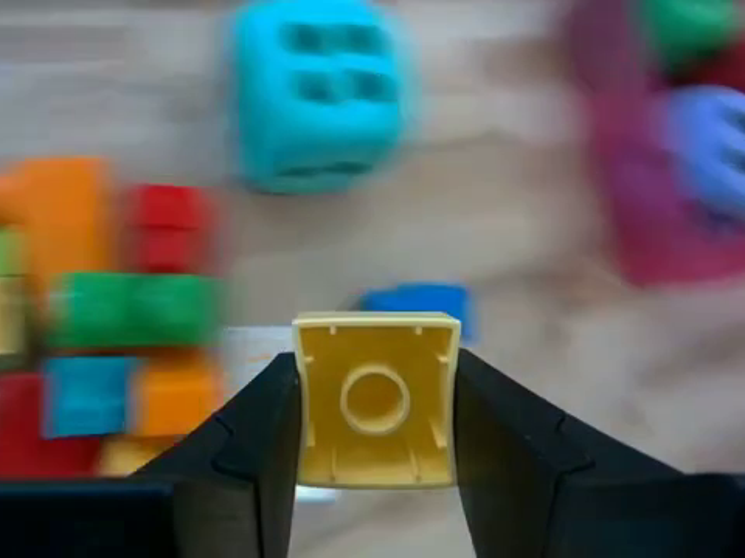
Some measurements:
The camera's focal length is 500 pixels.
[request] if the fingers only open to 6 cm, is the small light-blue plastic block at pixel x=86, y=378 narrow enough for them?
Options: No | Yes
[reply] Yes
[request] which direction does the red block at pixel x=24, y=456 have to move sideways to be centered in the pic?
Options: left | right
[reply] right
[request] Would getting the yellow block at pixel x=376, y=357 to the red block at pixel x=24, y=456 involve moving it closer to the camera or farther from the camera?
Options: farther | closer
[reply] farther
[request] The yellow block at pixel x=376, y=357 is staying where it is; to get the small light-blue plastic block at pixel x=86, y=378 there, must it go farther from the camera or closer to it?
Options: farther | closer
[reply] closer
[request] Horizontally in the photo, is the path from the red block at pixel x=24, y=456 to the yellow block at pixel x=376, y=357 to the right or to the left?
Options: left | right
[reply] right
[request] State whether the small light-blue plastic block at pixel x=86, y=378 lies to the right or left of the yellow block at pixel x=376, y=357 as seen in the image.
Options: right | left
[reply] left
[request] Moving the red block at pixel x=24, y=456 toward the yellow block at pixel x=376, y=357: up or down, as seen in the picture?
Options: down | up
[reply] up
